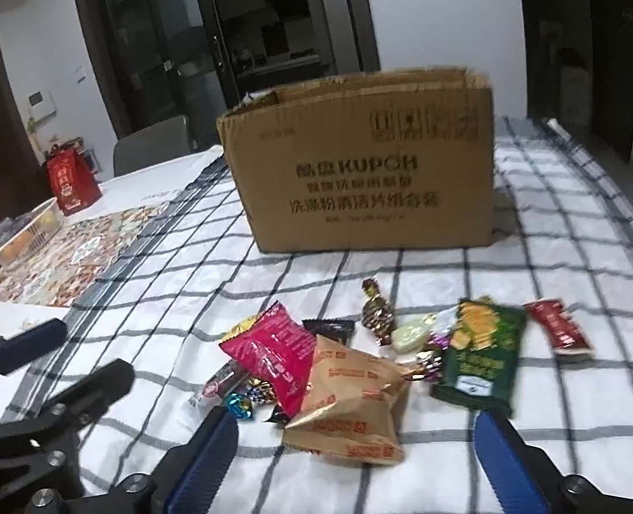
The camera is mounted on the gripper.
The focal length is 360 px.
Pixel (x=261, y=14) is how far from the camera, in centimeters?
roughly 324.8 cm
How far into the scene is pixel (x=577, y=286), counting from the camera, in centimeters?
roughly 24.0 cm
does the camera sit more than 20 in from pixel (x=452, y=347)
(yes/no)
no
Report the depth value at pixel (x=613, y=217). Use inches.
roughly 11.8 in
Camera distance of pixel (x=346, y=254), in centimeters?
roughly 34.7 cm
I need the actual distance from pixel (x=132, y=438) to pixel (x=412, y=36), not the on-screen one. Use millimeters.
roughly 1496 mm
